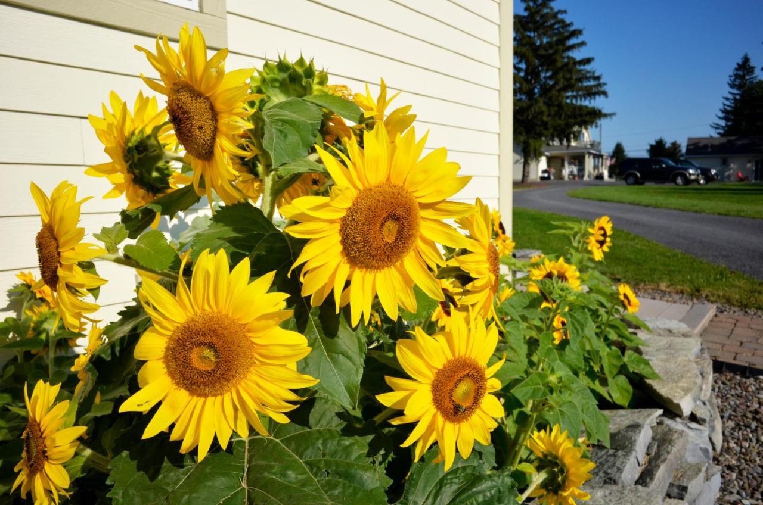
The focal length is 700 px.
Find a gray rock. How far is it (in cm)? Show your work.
Pixel: (624, 447)
Opposite edges: (602, 485), (643, 409)
Apparent span = √((643 - 602)² + (485 - 409)²) = 86 px
Actual span ≈ 23.6 cm
Depth = focal length · actual span / apparent span = 700 · 23.6 / 86 = 192.1 cm
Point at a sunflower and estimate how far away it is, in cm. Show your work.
Pixel: (217, 355)
Opposite edges: (198, 458), (244, 258)
Apparent span = √((244 - 198)² + (458 - 258)²) = 205 px
Actual span ≈ 22.9 cm
Depth = focal length · actual span / apparent span = 700 · 22.9 / 205 = 78.2 cm
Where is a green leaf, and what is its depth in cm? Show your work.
Pixel: (332, 354)
Opposite edges: (304, 299), (353, 409)
Apparent span = √((353 - 304)² + (409 - 299)²) = 120 px
Actual span ≈ 14.3 cm
Depth = focal length · actual span / apparent span = 700 · 14.3 / 120 = 83.4 cm
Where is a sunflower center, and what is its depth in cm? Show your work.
Pixel: (209, 355)
Opposite edges: (165, 367), (253, 342)
Apparent span = √((253 - 165)² + (367 - 342)²) = 91 px
Actual span ≈ 10.2 cm
Depth = focal length · actual span / apparent span = 700 · 10.2 / 91 = 78.5 cm
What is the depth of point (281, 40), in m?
2.274
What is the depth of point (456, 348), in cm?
90.8
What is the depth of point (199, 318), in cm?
78.4
